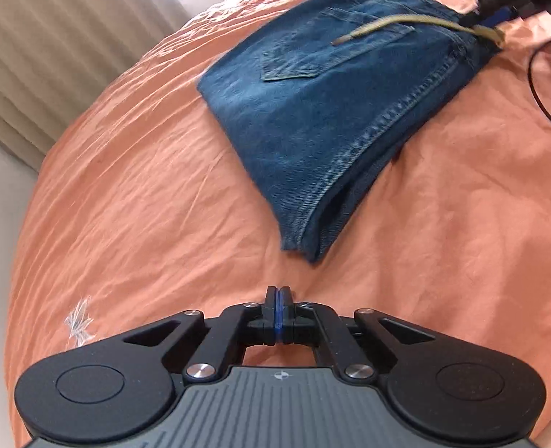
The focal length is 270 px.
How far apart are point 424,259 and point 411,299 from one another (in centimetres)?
2.4

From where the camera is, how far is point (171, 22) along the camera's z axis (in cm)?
117.8

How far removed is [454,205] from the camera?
0.14 m

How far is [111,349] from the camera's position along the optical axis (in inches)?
2.44

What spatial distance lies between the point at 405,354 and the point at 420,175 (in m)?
0.13

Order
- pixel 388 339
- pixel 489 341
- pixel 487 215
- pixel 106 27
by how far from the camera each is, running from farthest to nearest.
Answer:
pixel 106 27
pixel 487 215
pixel 489 341
pixel 388 339

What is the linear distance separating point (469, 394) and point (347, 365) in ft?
0.11

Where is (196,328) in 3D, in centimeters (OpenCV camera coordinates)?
(-2.8, 3.7, 8.7)

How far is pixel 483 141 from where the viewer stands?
0.462 feet

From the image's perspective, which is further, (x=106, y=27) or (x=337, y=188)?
(x=106, y=27)

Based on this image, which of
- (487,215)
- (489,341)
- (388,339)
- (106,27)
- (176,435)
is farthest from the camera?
(106,27)

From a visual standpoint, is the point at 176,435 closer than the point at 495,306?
Yes

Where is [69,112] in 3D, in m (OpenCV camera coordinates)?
(-1.274, -0.690, 1.198)

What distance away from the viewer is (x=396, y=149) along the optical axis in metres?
0.17

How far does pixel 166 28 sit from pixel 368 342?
1.76 meters

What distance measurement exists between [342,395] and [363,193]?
132 mm

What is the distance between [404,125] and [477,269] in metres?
0.11

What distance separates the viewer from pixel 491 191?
0.422ft

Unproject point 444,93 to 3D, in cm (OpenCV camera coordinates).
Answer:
(13.3, -10.4, 16.5)

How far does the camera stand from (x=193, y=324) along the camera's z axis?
0.285 feet

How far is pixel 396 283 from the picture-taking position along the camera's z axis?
0.444 feet

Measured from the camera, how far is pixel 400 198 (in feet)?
0.51
